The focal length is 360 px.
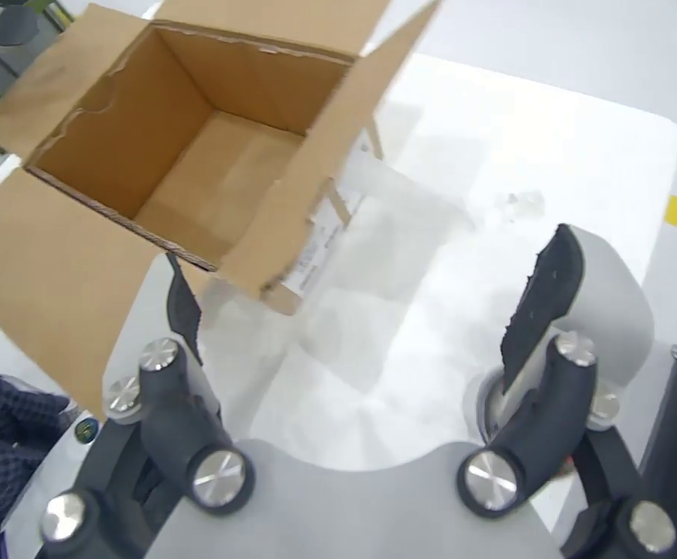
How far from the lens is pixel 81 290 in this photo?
30.3 cm

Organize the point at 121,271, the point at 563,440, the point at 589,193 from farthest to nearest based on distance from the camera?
the point at 589,193
the point at 121,271
the point at 563,440

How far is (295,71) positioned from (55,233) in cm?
27.9

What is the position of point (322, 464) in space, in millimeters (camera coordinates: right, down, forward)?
(-17, 183, 377)

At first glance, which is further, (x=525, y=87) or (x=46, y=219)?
(x=525, y=87)

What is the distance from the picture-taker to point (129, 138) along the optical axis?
468 mm

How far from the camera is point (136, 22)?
0.422 m

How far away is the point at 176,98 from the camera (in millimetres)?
494

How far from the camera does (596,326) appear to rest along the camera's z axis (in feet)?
0.257

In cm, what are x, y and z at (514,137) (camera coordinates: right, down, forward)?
(22.3, -18.0, 42.3)

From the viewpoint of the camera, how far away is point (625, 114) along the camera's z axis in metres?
0.391

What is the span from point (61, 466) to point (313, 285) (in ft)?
2.105

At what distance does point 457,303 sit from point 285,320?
197 mm

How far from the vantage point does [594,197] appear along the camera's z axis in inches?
14.72

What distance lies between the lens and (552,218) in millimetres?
382

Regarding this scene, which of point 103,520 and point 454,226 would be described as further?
point 454,226

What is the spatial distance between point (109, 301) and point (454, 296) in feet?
1.042
